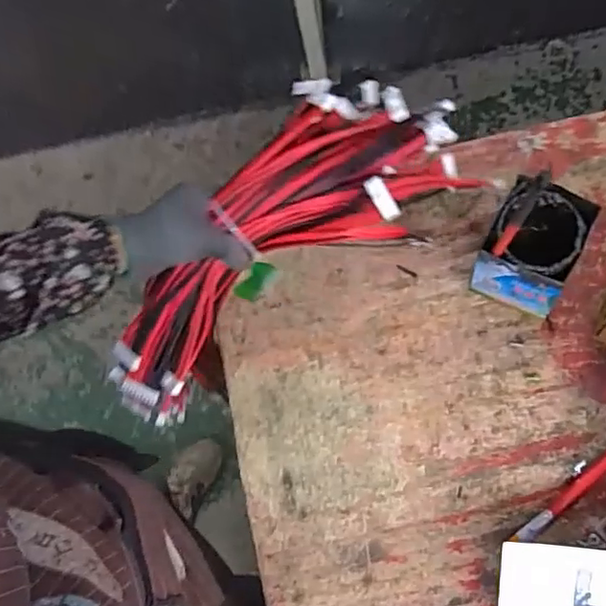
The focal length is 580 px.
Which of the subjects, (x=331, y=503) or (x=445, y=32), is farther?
(x=445, y=32)

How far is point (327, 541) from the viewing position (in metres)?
0.579

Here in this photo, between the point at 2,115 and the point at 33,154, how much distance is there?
1.315ft

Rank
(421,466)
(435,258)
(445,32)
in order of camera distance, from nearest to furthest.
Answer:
1. (421,466)
2. (435,258)
3. (445,32)

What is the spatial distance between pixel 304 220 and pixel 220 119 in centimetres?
114.5

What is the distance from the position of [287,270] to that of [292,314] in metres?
0.055

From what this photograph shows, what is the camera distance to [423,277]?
0.671 meters

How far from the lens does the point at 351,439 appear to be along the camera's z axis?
2.021 feet

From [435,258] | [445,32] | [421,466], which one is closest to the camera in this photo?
[421,466]

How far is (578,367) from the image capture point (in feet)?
1.961

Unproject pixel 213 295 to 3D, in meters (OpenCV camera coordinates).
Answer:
(-0.086, -0.001, 0.628)

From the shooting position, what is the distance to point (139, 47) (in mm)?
1862

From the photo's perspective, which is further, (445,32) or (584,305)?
(445,32)

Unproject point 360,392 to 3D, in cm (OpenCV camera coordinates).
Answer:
(6.7, 10.3, 63.3)

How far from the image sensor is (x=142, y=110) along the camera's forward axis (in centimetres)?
194.7

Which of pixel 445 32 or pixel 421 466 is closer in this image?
pixel 421 466

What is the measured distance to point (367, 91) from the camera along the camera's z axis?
2.073 feet

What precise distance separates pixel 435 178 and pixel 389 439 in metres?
0.278

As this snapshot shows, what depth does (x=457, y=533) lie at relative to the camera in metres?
0.556

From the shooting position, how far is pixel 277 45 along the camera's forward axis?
1753mm

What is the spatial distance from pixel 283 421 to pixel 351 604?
0.209 m

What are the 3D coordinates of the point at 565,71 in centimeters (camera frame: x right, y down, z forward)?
(69.4, -58.5, 155.4)

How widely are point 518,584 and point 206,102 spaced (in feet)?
5.508
